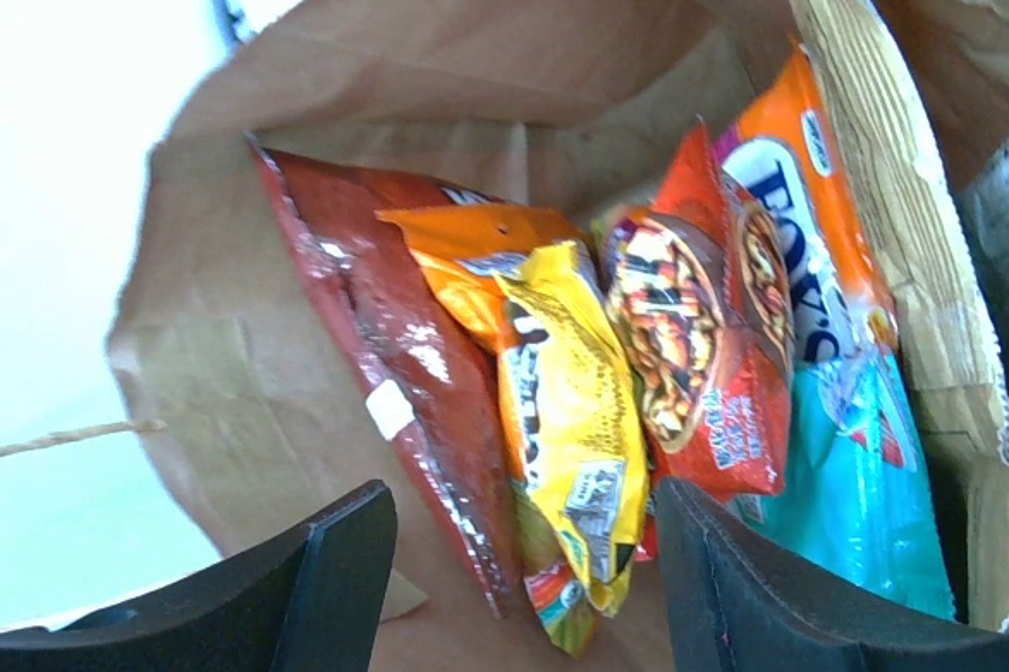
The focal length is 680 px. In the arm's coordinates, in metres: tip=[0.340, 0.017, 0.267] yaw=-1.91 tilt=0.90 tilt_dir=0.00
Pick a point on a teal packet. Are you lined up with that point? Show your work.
Teal packet: pixel (853, 506)
Spot straight below the gripper: (608, 461)
Offset right in the image ≈ 0.068 m
Offset up in the image ≈ -0.008 m
Image right, in the arm's axes = (cos(yaw), sin(yaw)) = (cos(-1.91), sin(-1.91)) = (-0.333, -0.943)
Image up, in the arm's axes = (-sin(yaw), cos(yaw)) = (0.943, -0.333)
Move = offset right * image right + offset up * image up = 0.068 * (-0.333, -0.943) + (-0.008) * (0.943, -0.333) = (-0.030, -0.061) m
New position = tip + move = (0.340, 0.017) + (-0.030, -0.061) = (0.310, -0.044) m
Distance to move = sqrt((-0.030)^2 + (-0.061)^2) = 0.068 m
Lined up (within 0.02 m)? 0.068 >= 0.02, so no
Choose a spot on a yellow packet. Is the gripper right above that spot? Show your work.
Yellow packet: pixel (568, 389)
Spot straight below the gripper: (608, 461)
Offset right in the image ≈ -0.012 m
Offset up in the image ≈ 0.021 m
Image right, in the arm's axes = (cos(yaw), sin(yaw)) = (cos(-1.91), sin(-1.91)) = (-0.333, -0.943)
Image up, in the arm's axes = (-sin(yaw), cos(yaw)) = (0.943, -0.333)
Move = offset right * image right + offset up * image up = -0.012 * (-0.333, -0.943) + 0.021 * (0.943, -0.333) = (0.024, 0.004) m
New position = tip + move = (0.340, 0.017) + (0.024, 0.004) = (0.364, 0.021) m
Distance to move = sqrt(0.024^2 + 0.004^2) = 0.024 m
Lined up (within 0.02 m)? 0.024 >= 0.02, so no
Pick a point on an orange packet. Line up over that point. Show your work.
Orange packet: pixel (781, 153)
Spot straight below the gripper: (608, 461)
Offset right in the image ≈ 0.045 m
Offset up in the image ≈ 0.103 m
Image right, in the arm's axes = (cos(yaw), sin(yaw)) = (cos(-1.91), sin(-1.91)) = (-0.333, -0.943)
Image up, in the arm's axes = (-sin(yaw), cos(yaw)) = (0.943, -0.333)
Move = offset right * image right + offset up * image up = 0.045 * (-0.333, -0.943) + 0.103 * (0.943, -0.333) = (0.082, -0.077) m
New position = tip + move = (0.340, 0.017) + (0.082, -0.077) = (0.422, -0.060) m
Distance to move = sqrt(0.082^2 + (-0.077)^2) = 0.112 m
Lined up before the move (within 0.02 m)? 0.112 >= 0.02, so no
